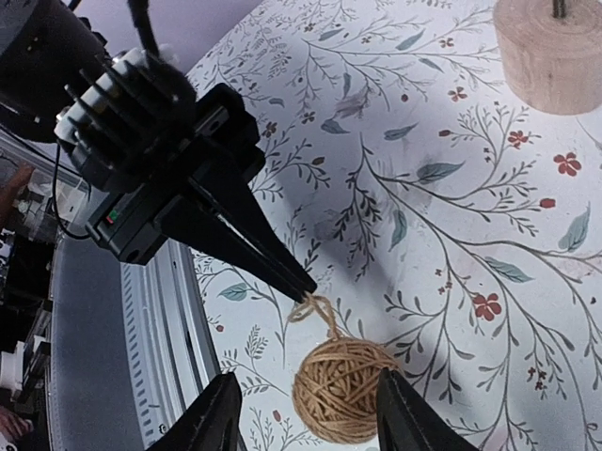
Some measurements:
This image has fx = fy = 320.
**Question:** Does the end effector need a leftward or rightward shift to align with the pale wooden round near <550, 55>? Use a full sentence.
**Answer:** Relative to the end effector, the pale wooden round near <550, 55> falls on the right.

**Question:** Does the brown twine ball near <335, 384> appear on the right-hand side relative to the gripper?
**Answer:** Yes

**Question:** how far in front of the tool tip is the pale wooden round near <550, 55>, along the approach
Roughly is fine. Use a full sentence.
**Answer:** To be level with the pale wooden round near <550, 55>, the gripper must still advance 8 cm.

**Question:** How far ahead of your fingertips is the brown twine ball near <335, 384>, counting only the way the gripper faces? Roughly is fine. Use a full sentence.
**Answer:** Along the gripper's pointing direction, the brown twine ball near <335, 384> lies ahead of the fingertips by 2 cm.

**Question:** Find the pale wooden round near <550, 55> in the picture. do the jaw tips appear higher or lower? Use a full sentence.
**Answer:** In the picture, the jaw tips appear lower than the pale wooden round near <550, 55>.

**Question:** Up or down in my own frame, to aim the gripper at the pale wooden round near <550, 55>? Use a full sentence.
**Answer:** In the end effector's frame, pointing straight at the pale wooden round near <550, 55> requires the gripper to move up.

